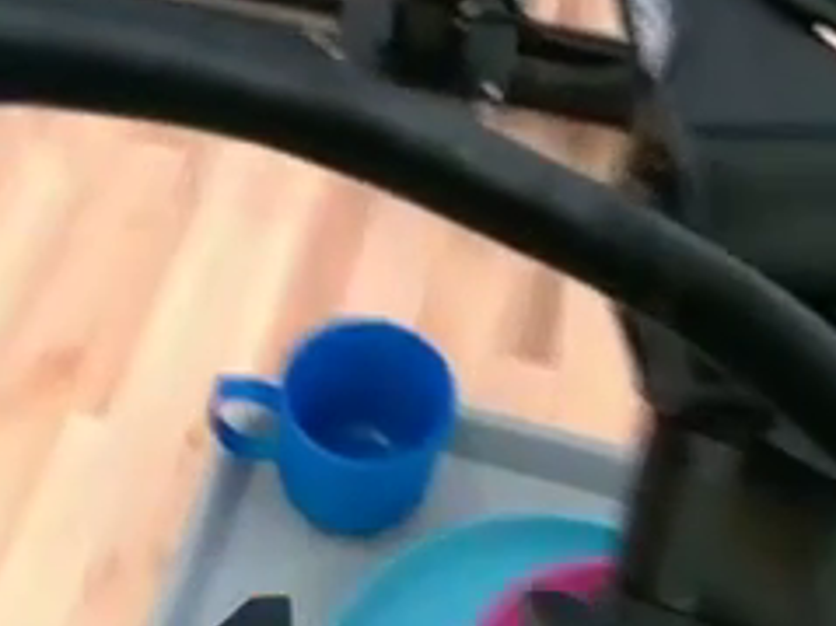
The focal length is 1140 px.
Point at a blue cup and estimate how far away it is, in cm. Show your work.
Position in the image: (362, 421)
Endpoints: (284, 485), (421, 336)
Span in pixels = √((421 - 284)² + (485 - 336)²) = 202 px
True span ≈ 10.3 cm
Distance from the camera = focal length · true span / span in pixels = 1140 · 10.3 / 202 = 58.1 cm
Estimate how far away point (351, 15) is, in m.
0.80
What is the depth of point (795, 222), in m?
0.27
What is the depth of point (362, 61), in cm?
79.7
